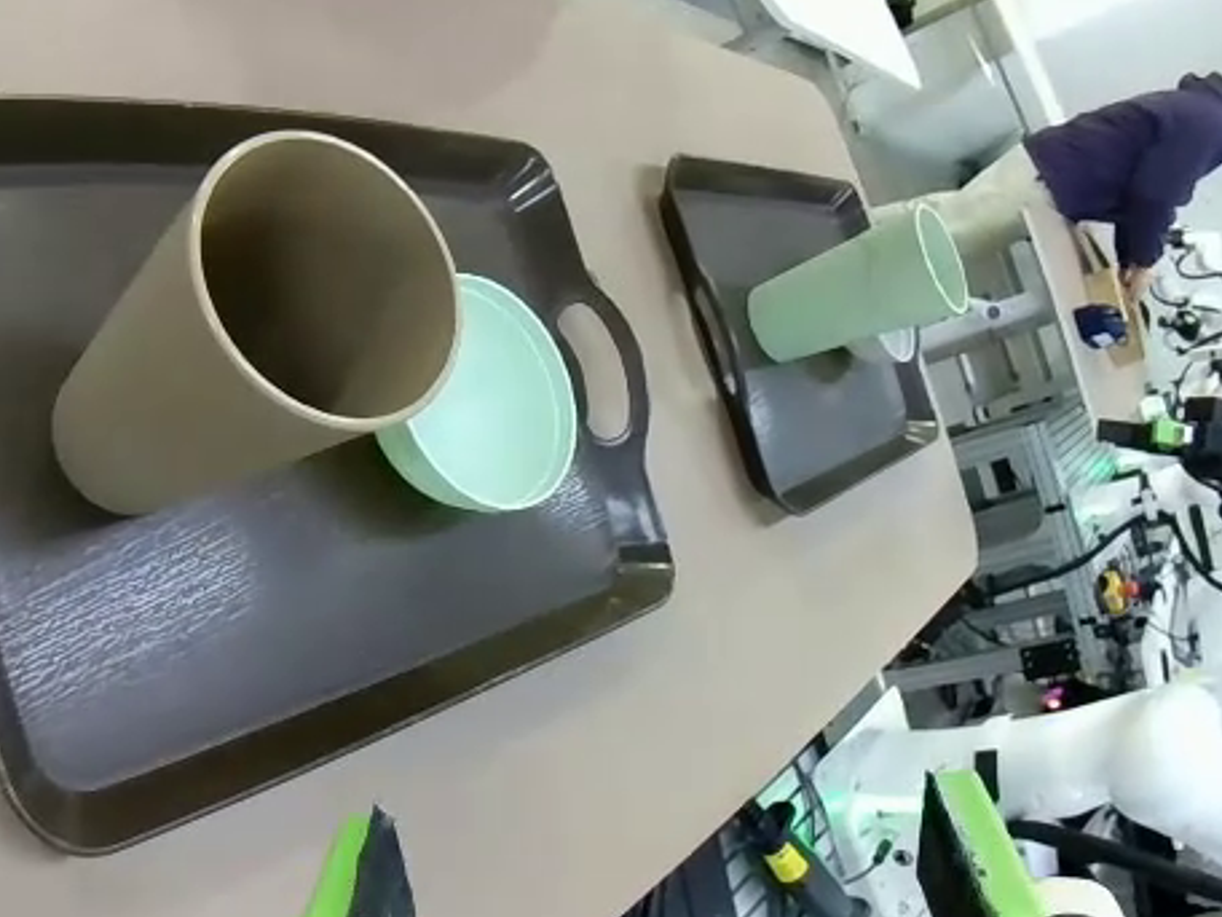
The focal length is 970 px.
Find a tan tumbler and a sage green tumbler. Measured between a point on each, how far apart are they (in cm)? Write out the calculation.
Tan tumbler: pixel (285, 325), depth ≈ 33.0 cm
Sage green tumbler: pixel (899, 274), depth ≈ 67.5 cm
Difference in the image plane ≈ 33.1 cm
Depth difference = 67.5 - 33.0 = 34.5 cm
Total distance = √(difference in the image plane² + depth difference²) = √(33.1² + 34.5²) = 47.8 cm
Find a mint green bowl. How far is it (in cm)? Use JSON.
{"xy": [486, 446], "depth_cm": 44.4}
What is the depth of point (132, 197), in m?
0.38
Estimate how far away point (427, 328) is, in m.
0.29
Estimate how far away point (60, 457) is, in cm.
32.4
